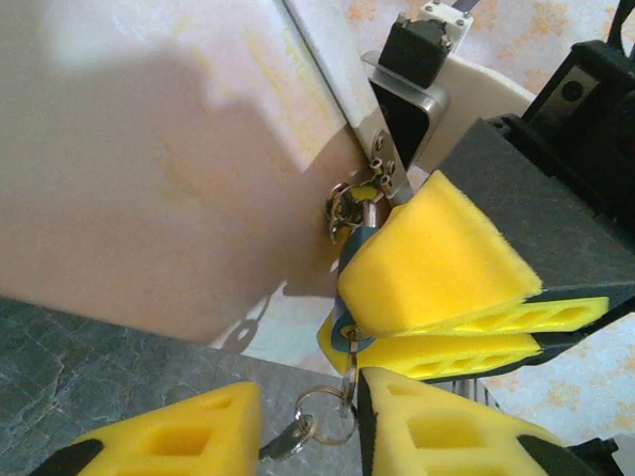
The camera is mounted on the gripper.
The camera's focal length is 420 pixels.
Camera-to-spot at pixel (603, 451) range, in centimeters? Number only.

40.2

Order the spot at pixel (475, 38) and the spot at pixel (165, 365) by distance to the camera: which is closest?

spot at pixel (165, 365)

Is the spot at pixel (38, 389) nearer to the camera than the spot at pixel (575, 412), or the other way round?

spot at pixel (38, 389)

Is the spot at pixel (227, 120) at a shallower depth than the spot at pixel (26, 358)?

Yes

